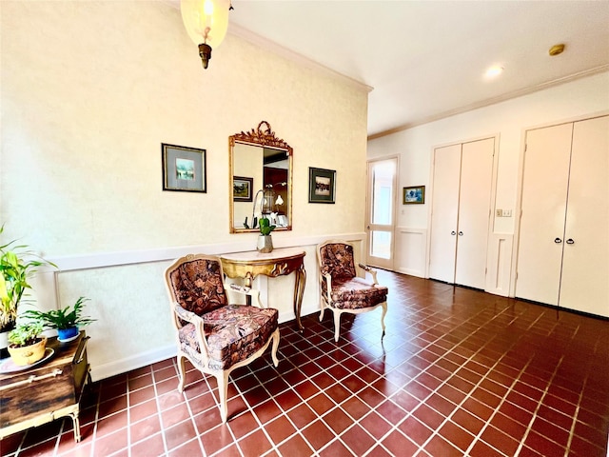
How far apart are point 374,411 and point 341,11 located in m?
3.03

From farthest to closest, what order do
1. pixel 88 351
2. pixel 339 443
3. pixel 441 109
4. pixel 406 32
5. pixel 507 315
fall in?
pixel 441 109, pixel 507 315, pixel 406 32, pixel 88 351, pixel 339 443

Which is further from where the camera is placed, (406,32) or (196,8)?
(406,32)

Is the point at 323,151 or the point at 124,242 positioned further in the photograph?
the point at 323,151

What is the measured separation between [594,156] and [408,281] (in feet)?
9.30

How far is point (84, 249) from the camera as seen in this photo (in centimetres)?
180

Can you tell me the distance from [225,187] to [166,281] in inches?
39.2

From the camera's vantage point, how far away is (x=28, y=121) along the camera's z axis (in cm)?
160

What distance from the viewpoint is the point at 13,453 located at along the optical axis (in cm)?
131

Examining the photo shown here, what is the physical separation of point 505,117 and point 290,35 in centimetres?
332

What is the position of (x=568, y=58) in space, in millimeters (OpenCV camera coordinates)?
(2857, -1838, 2736)

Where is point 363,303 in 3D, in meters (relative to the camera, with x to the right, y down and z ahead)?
(0.58, 0.72, 2.45)

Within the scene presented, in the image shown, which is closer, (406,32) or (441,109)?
(406,32)

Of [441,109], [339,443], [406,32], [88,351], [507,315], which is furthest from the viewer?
[441,109]

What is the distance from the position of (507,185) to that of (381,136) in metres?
2.56

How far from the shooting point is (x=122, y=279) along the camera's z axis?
6.40 ft

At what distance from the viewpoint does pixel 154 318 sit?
2105mm

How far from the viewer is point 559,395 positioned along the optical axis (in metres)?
1.76

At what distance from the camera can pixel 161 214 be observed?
2.07 meters

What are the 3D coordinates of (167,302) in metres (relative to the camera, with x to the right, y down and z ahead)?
(-1.17, 0.63, 2.16)

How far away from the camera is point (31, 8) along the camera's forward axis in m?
1.58

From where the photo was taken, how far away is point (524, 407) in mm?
1649

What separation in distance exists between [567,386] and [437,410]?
112 centimetres
